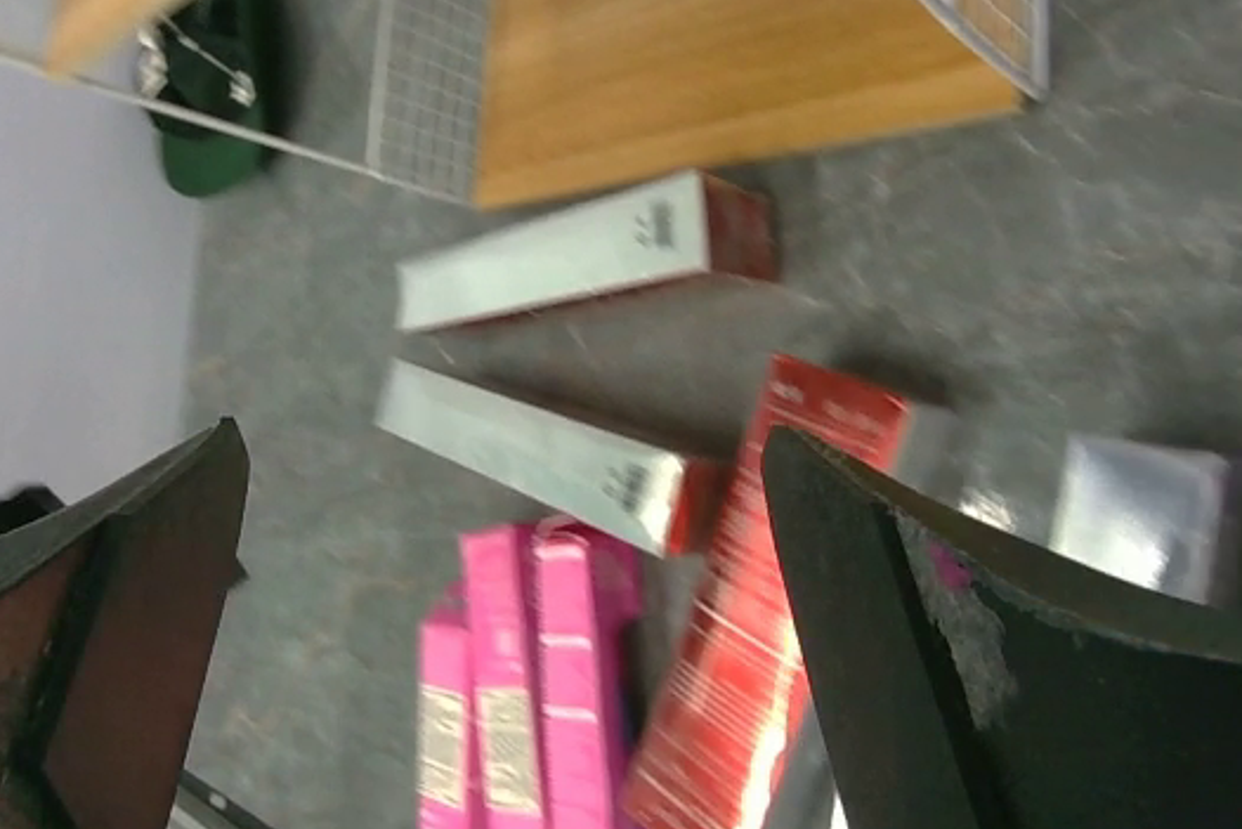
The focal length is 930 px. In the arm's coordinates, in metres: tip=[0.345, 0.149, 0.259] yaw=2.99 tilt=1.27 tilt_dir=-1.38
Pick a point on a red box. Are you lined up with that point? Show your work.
Red box: at (704, 771)
Spot straight below the gripper: (1028, 499)
Error right in the image ≈ -0.113 m
Error up in the image ≈ -0.095 m
Image right, in the arm's axes = (cos(yaw), sin(yaw)) = (cos(2.99), sin(2.99)) = (-0.989, 0.151)
Image up, in the arm's axes = (-sin(yaw), cos(yaw)) = (-0.151, -0.989)
Move = error right × image right + error up × image up = -0.113 × (-0.989, 0.151) + (-0.095) × (-0.151, -0.989) = (0.126, 0.077) m
Target = tip + move = (0.345, 0.149) + (0.126, 0.077) = (0.471, 0.226) m
Length of the move = √(0.126² + 0.077²) = 0.148 m
Lined up (within 0.02 m)? 0.148 ≥ 0.02, so no
